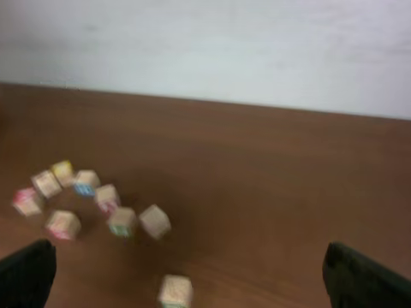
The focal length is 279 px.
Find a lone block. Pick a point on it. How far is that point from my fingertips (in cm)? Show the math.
Where the fingertips would meet: pixel (188, 255), depth ≈ 9.5 cm
Lone block: pixel (173, 290), depth ≈ 32.9 cm
Forward = object depth − fingertip depth = 32.9 − 9.5 = 23.4 cm
Right of the fingertips ≈ -1.8 cm
Down from the fingertips ≈ 12.9 cm
Distance = √(forward² + right² + down²) = √(23.4² + (-1.8)² + 12.9²) = 26.8 cm
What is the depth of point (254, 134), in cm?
57.0
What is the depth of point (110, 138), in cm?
61.9
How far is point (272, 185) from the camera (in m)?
0.47
